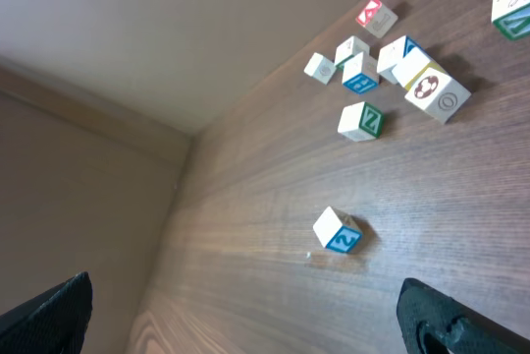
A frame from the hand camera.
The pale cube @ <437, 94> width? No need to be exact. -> 4 centimetres or so.
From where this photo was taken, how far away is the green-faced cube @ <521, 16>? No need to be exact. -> I'd say 23 centimetres.
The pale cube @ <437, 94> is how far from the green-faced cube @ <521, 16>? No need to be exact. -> ~7 centimetres
